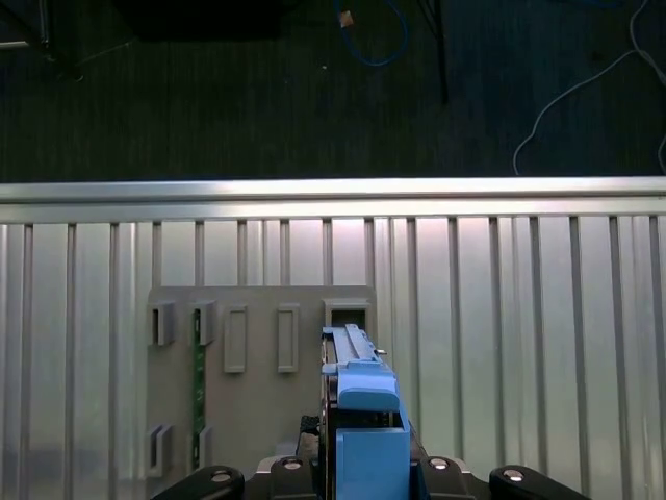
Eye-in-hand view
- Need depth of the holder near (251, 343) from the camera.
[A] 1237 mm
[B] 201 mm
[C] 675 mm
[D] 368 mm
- [D]
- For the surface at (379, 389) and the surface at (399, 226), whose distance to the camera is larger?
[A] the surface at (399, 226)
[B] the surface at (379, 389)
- [A]
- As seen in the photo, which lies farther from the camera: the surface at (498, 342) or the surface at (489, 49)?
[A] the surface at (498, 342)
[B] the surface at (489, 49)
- [B]
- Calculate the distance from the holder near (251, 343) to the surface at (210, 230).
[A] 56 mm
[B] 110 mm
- [B]
